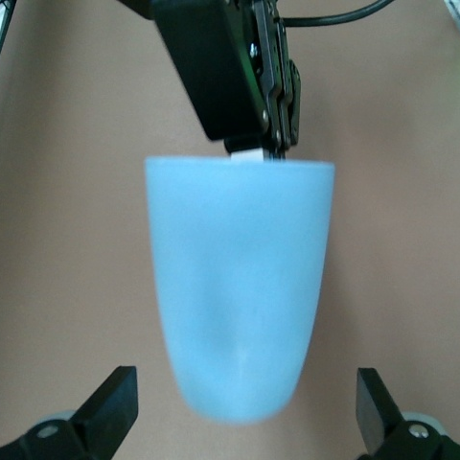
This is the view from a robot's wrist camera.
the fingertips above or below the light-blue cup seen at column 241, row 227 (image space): below
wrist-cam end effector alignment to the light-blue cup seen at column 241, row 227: left: 1 centimetre, up: 6 centimetres
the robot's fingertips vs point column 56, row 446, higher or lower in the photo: higher
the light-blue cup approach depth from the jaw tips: 3 centimetres
